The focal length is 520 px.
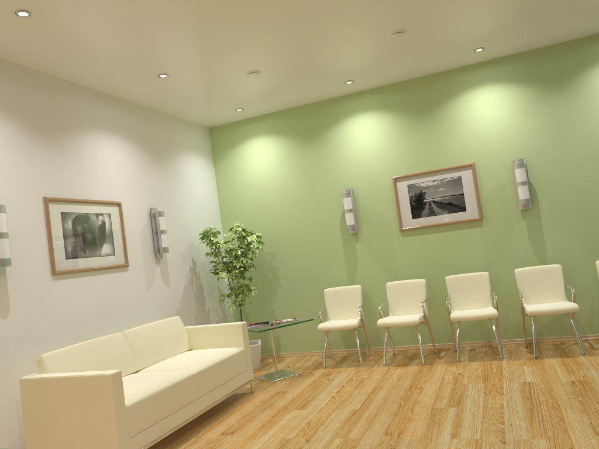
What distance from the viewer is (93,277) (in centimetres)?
499

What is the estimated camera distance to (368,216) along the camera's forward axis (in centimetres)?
667

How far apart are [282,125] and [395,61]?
1.92 m

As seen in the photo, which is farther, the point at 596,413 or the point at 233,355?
the point at 233,355

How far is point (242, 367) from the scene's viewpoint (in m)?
5.28

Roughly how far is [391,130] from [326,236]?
1606mm

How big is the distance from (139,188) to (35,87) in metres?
1.54

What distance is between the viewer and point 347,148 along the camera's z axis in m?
6.78

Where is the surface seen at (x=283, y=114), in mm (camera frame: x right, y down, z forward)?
(-220, -1510, 7104)

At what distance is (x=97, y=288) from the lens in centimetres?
503

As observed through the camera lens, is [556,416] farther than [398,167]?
No

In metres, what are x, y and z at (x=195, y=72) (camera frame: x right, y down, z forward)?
(-1.06, -1.55, 5.29)

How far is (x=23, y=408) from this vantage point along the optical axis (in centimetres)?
387

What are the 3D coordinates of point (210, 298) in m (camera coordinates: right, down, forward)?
(-1.18, 0.98, 6.90)

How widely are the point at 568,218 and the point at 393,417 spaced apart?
3.29 metres

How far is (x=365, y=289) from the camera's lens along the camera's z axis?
6692 mm

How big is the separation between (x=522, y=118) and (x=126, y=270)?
4765 mm

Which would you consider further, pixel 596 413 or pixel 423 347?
pixel 423 347

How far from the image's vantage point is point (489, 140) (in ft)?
20.2

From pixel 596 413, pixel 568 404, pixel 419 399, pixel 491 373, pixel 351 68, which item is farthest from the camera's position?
pixel 351 68

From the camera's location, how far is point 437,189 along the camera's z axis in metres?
6.37

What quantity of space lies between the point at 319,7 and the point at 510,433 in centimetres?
349

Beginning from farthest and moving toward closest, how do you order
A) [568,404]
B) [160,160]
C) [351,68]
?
[160,160] > [351,68] > [568,404]
